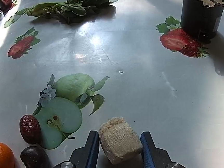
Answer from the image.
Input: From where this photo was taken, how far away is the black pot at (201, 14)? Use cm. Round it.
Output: It's about 16 centimeters away.
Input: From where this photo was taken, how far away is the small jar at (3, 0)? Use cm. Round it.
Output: It's about 39 centimeters away.
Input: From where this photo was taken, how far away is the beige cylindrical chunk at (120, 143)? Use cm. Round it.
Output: It's about 11 centimeters away.
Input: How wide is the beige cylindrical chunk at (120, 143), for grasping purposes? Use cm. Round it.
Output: Just about 3 centimeters.
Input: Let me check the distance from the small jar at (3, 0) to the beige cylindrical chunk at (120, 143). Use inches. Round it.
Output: I get 25 inches.
